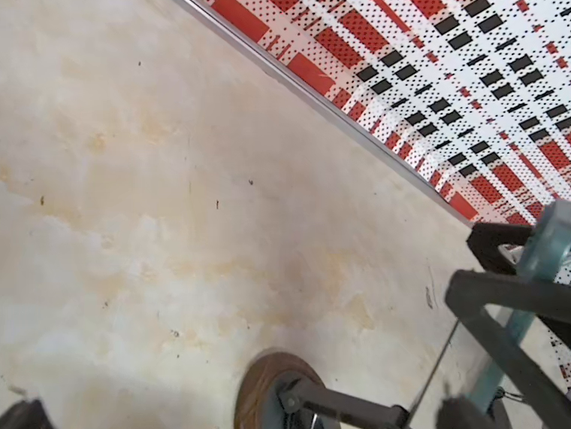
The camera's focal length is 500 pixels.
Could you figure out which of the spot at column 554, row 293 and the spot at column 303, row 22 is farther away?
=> the spot at column 303, row 22
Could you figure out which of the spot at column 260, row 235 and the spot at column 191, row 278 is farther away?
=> the spot at column 260, row 235
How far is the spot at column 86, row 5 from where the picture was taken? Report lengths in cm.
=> approximately 32.2 centimeters
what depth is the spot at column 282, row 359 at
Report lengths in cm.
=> approximately 34.9 centimeters
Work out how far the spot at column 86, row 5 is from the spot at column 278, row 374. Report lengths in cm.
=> approximately 26.1 centimeters
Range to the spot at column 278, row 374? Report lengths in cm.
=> approximately 33.4 centimeters
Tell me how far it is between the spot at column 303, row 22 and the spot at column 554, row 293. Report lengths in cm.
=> approximately 39.0 centimeters
